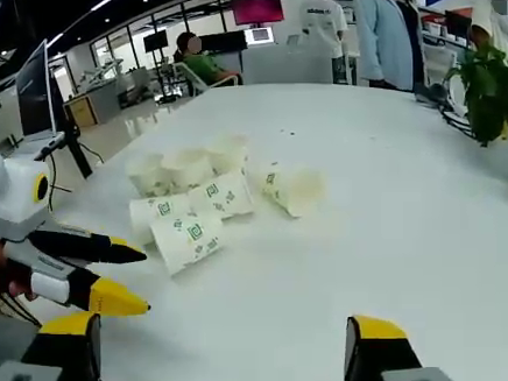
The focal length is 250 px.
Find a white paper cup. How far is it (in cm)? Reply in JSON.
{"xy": [224, 195], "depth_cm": 33.4}
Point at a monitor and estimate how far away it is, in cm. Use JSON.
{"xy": [255, 8], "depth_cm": 223.6}
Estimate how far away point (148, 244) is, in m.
0.363
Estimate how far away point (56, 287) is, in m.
0.143
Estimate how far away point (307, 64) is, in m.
0.950
